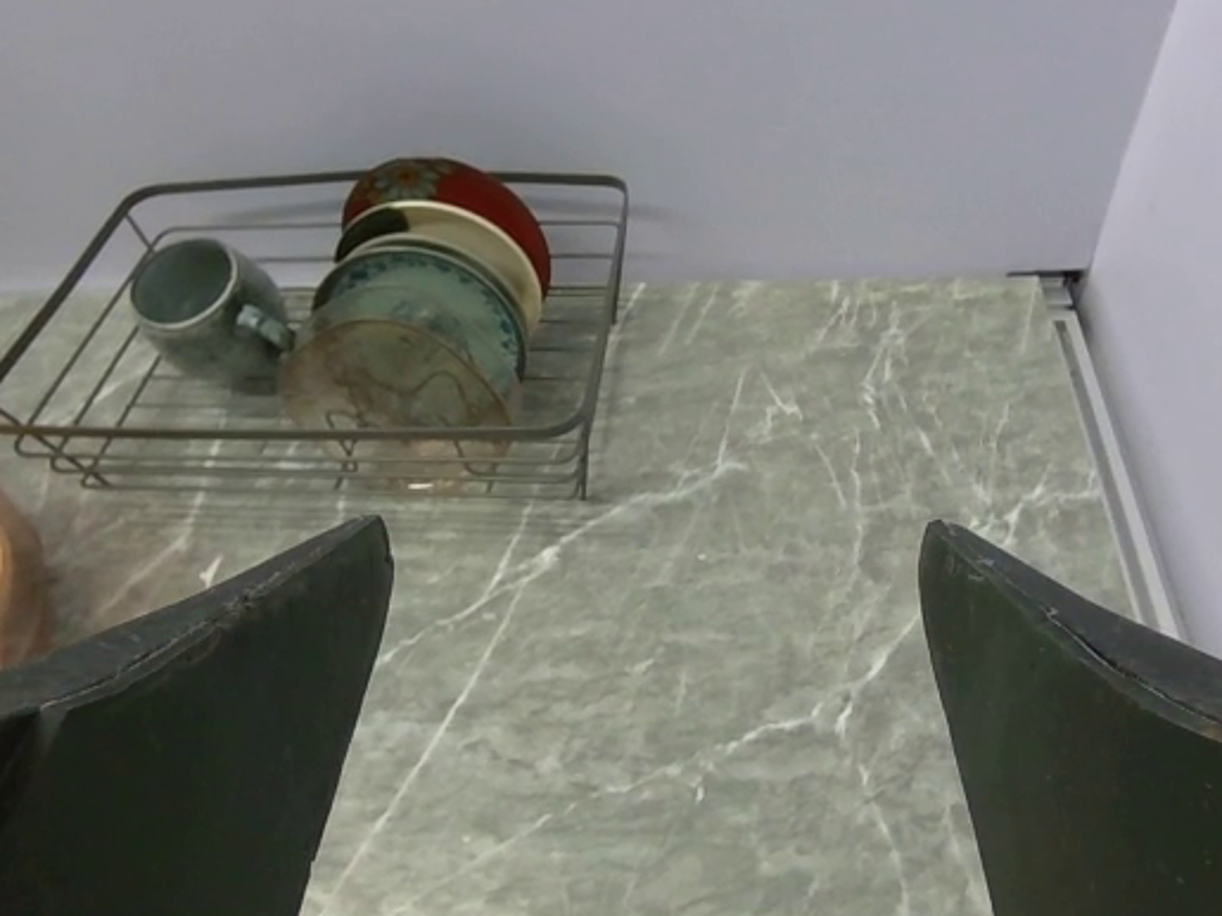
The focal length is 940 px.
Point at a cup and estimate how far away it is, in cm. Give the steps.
Location: (207, 304)
Edges: (187, 373), (236, 255)
Span in the image = √((236 - 187)² + (373 - 255)²) = 128 px
Actual span ≈ 9.6 cm
Distance from the camera = focal length · actual span / span in the image = 940 · 9.6 / 128 = 70.5 cm
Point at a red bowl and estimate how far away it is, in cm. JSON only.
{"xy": [409, 179], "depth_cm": 65.1}
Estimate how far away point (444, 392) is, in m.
0.623
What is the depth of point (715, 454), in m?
0.665
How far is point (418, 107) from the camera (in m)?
0.680
